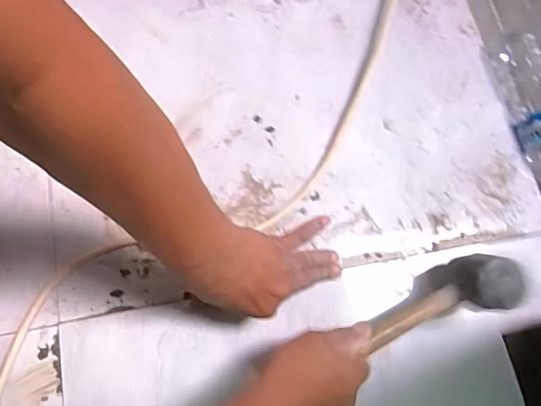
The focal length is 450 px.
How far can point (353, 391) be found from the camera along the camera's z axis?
41.8 cm

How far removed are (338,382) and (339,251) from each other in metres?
0.169

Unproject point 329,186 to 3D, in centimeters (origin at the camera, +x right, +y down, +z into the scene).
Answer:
(7.4, -2.0, 56.4)

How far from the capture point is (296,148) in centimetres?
57.4

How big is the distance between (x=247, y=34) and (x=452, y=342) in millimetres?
476

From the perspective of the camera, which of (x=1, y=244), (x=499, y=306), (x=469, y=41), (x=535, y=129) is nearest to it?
(x=499, y=306)

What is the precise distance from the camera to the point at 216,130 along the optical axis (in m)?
0.575

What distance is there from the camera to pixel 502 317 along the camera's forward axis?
54.0 cm

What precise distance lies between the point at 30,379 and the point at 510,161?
2.052 feet

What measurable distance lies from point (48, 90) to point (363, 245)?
0.415 meters

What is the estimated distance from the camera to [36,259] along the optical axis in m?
0.515

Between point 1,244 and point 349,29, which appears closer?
point 1,244

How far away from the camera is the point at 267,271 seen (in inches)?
16.91

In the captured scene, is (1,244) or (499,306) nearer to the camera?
(499,306)

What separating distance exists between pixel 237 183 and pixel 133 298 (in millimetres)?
184

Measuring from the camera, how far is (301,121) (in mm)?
586

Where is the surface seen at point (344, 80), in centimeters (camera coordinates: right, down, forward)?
(9.8, -16.5, 60.7)

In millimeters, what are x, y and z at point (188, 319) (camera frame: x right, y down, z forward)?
(-94, 133, 509)

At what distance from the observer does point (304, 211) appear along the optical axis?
553mm

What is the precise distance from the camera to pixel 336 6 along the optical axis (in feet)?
2.070

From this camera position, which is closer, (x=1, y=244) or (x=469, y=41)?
(x=1, y=244)

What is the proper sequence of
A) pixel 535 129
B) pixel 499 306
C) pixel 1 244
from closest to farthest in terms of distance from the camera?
pixel 499 306 < pixel 1 244 < pixel 535 129

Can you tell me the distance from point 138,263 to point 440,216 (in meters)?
0.371
